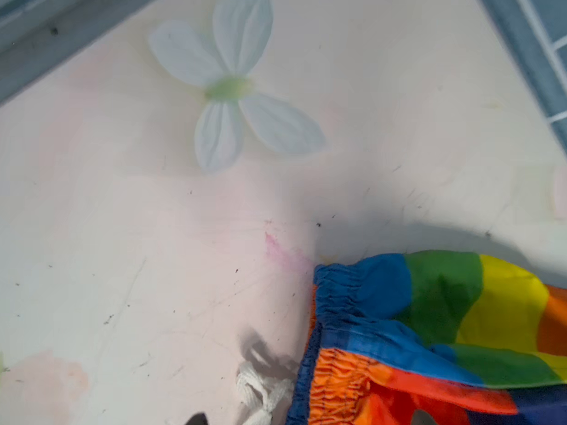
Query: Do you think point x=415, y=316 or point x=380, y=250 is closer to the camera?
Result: Point x=415, y=316, it seems.
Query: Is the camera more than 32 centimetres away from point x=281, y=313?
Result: No.
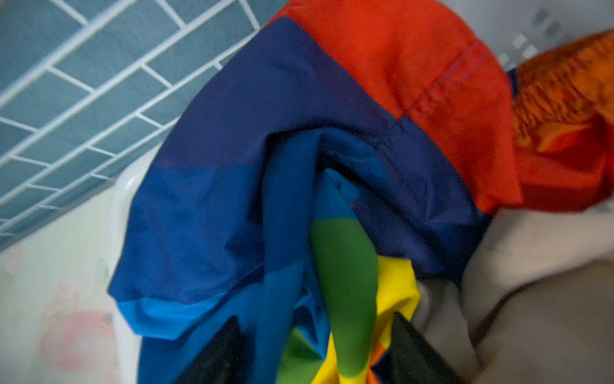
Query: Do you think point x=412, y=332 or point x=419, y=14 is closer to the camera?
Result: Point x=412, y=332, it seems.
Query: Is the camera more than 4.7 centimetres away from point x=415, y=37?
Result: Yes.
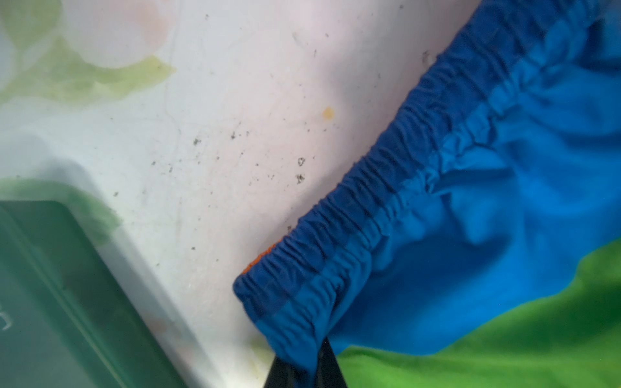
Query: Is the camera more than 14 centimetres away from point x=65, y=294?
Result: No.
